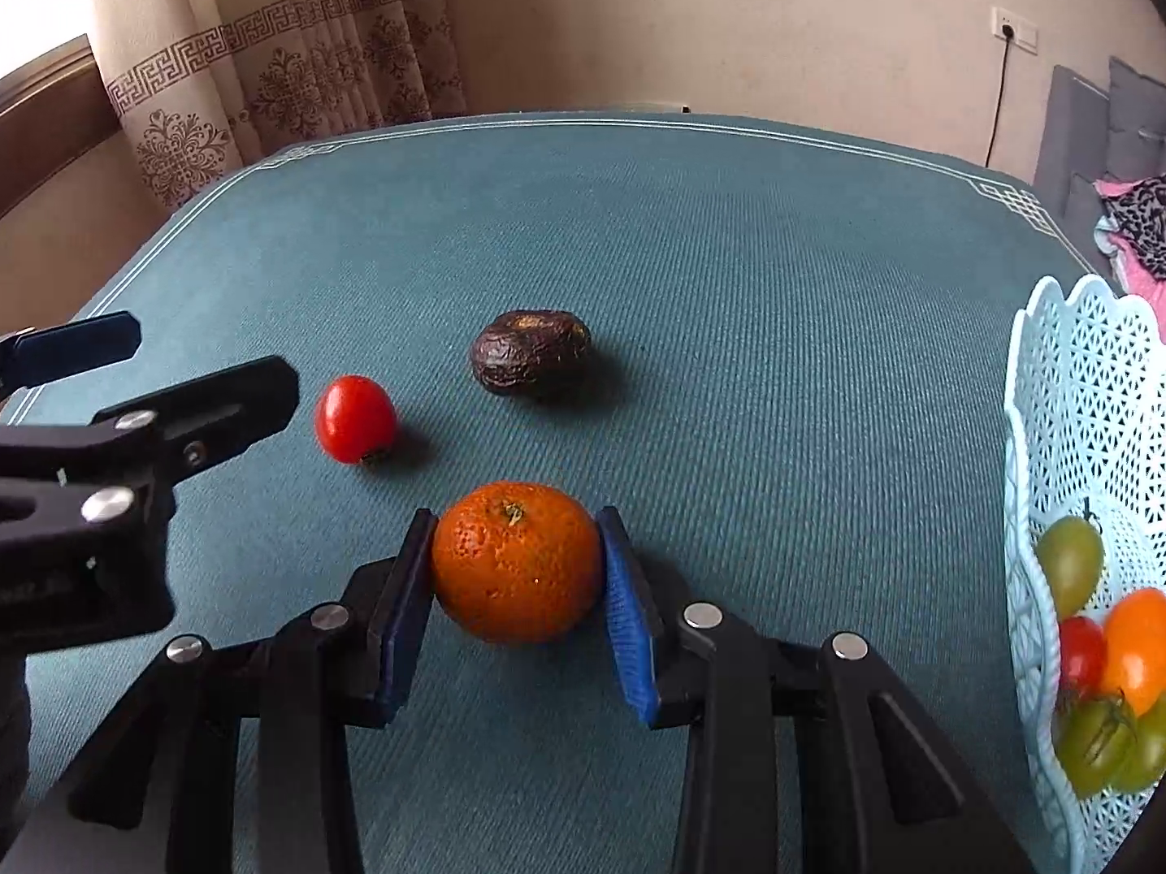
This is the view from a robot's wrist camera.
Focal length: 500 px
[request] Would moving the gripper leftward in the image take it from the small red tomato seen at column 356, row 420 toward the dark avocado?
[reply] no
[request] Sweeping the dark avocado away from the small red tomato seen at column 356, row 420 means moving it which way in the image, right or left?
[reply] right
